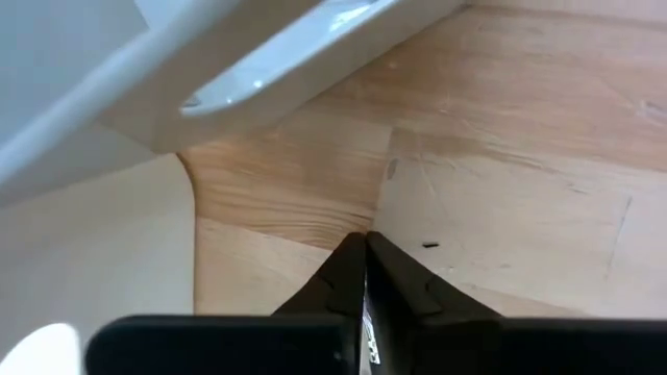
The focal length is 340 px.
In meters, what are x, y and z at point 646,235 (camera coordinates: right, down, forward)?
(0.080, 0.012, 0.086)

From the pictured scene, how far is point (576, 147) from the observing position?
84mm

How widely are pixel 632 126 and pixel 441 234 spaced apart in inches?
2.04

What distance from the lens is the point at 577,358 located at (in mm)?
36

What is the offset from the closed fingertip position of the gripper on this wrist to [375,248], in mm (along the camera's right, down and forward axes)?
(1, -3, -18)

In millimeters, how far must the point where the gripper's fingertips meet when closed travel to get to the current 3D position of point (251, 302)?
42

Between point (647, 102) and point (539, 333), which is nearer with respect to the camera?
point (539, 333)

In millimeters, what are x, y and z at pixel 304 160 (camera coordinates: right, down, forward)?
(-8, -8, 97)

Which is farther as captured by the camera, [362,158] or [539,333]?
[362,158]

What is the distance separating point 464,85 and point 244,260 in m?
0.082

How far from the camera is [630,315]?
91 mm

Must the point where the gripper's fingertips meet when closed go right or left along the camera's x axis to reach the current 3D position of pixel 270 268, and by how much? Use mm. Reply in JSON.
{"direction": "left", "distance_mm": 30}

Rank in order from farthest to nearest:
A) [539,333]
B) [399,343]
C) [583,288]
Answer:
[583,288] → [399,343] → [539,333]

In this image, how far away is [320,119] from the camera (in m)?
0.094

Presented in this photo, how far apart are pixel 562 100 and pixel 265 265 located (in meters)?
0.093

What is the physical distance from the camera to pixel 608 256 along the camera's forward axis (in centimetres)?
8.8

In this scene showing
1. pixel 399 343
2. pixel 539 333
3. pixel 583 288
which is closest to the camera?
pixel 539 333

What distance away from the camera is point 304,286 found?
0.070 m

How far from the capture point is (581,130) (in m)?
0.083

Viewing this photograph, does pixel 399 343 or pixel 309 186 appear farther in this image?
pixel 309 186

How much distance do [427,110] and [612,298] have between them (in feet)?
0.233

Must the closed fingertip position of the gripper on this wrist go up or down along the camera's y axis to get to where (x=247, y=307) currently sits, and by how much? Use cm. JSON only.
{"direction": "down", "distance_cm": 2.1}

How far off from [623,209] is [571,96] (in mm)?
32

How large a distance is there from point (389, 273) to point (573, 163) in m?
0.055

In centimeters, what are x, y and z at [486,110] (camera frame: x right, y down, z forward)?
(3.9, -2.0, 8.6)

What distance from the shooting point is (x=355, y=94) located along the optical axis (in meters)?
0.091

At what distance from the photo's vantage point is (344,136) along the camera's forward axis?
9.3 centimetres
